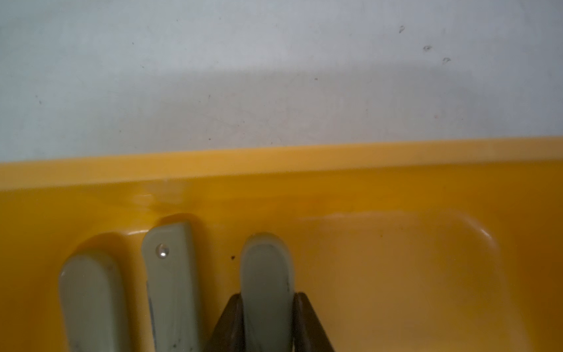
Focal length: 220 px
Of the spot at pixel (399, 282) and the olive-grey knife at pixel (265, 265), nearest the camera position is the olive-grey knife at pixel (265, 265).
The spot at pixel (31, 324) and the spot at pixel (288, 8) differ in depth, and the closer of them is the spot at pixel (31, 324).
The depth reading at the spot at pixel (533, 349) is 11 centimetres.
